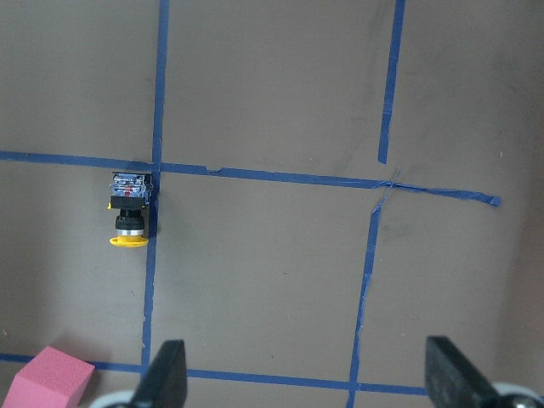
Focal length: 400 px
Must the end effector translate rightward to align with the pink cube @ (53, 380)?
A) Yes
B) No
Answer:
B) No
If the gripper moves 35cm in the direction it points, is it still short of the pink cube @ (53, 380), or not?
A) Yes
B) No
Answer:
B) No
